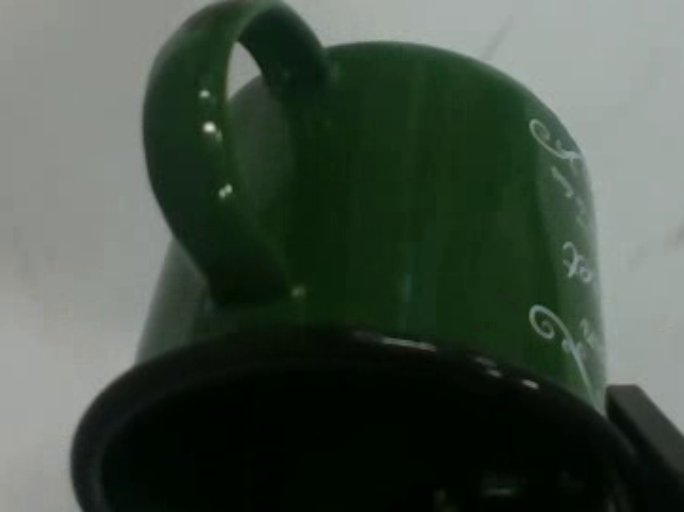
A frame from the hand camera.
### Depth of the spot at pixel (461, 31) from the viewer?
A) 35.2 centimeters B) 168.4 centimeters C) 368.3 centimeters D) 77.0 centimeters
A) 35.2 centimeters

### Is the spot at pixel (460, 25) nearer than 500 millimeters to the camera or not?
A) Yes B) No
A) Yes

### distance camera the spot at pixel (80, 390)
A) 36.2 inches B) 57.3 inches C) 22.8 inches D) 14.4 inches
D) 14.4 inches

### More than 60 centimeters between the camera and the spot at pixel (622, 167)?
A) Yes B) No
B) No

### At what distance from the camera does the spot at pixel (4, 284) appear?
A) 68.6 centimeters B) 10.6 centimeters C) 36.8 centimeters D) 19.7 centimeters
C) 36.8 centimeters

